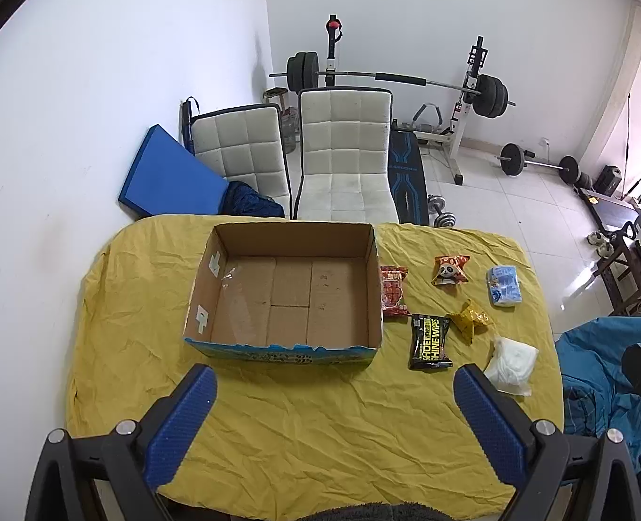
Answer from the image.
Which one is closer up, the panda snack bag at <450, 270> or the yellow cloth table at <313, 432>? Answer: yellow cloth table
Which one is closer up, the yellow pouch at <469, 321> or point <316, 446>? Answer: point <316, 446>
Which one is closer up, the white soft bag at <511, 366> or the weight bench at <407, 172>? Answer: white soft bag
Which one is closer up, the black wipes pack at <429, 341> or the blue mat at <171, 177>? Answer: black wipes pack
Which one is closer up, point <401, 174> or the red packet at <394, 293>? Answer: red packet at <394, 293>
